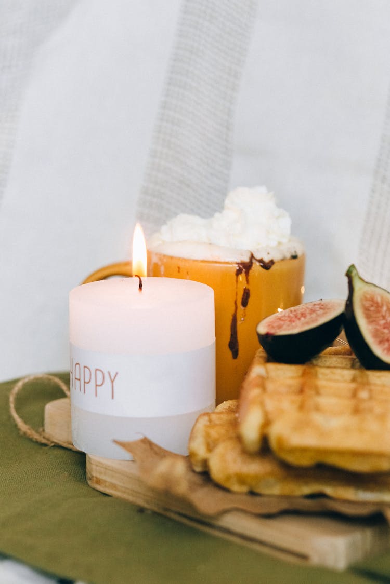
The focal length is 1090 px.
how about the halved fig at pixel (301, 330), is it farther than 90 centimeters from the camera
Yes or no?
No
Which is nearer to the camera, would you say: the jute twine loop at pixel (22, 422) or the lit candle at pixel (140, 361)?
The lit candle
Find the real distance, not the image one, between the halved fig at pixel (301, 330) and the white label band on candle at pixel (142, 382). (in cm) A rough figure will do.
8 centimeters
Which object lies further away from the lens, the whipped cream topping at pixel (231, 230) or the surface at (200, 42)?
The surface at (200, 42)
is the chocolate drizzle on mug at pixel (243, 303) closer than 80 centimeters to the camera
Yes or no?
Yes
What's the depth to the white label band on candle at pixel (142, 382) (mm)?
513 millimeters
